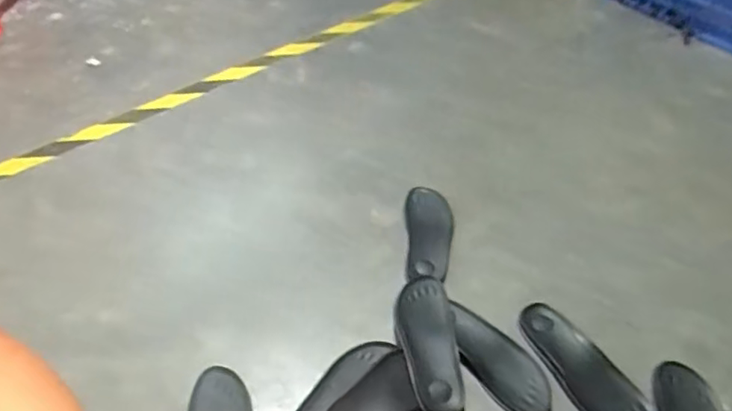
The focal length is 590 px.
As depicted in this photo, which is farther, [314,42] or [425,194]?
[314,42]

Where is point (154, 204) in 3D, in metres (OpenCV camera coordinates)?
(-0.411, -0.003, 1.113)

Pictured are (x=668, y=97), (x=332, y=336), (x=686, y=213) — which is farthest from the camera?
(x=668, y=97)

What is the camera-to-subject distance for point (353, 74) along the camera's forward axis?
142.5 cm

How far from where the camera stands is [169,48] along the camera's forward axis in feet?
4.935

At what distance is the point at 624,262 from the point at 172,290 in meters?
0.783

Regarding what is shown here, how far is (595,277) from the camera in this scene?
3.427 feet

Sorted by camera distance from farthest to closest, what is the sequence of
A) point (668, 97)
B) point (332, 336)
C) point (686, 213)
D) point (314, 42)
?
point (314, 42) → point (668, 97) → point (686, 213) → point (332, 336)

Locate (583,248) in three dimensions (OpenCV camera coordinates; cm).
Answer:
(38.6, 7.5, 108.2)

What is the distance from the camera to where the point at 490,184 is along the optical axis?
46.19 inches

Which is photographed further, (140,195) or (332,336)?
(140,195)

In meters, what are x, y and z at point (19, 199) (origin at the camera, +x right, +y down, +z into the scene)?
(-0.675, -0.011, 1.102)

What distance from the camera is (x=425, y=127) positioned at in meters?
1.254

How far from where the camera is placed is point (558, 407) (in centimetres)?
88.8

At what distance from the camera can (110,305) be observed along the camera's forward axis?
0.967m

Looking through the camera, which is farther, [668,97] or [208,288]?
[668,97]

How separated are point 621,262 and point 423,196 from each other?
1.177ft

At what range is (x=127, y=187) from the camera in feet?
3.743

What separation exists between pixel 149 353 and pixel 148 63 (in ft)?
2.737

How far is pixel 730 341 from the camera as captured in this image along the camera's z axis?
984mm

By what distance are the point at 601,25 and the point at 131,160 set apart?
3.967 ft

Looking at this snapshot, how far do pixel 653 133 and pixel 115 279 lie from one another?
1.068m

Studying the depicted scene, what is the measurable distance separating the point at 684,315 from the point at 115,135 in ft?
3.723
